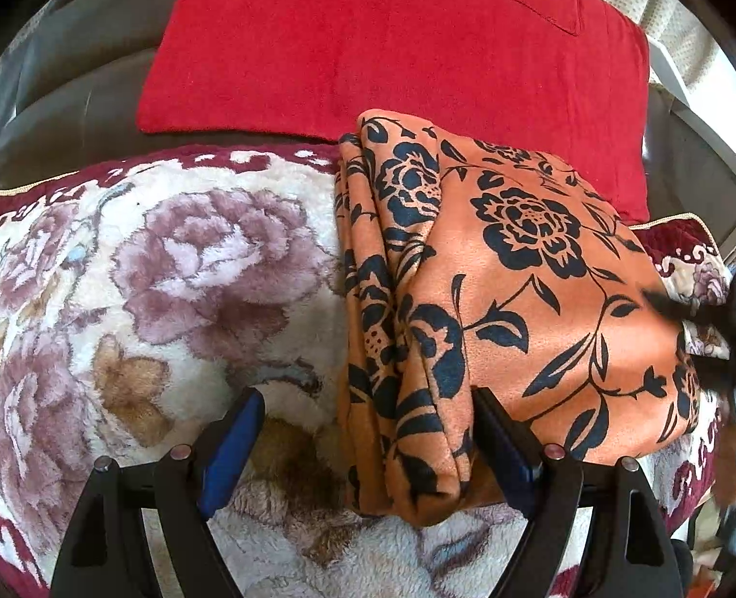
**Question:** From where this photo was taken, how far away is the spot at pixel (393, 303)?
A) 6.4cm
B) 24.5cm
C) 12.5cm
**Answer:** C)

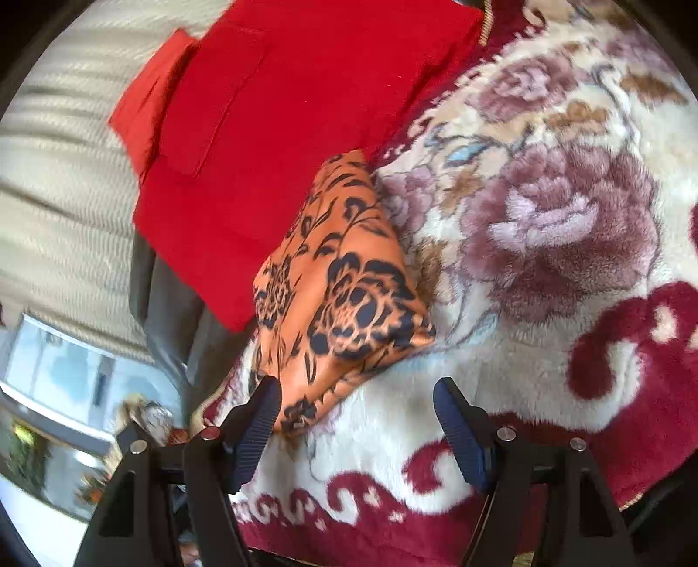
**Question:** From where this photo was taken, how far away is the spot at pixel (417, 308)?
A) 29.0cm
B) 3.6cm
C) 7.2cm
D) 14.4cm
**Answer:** D)

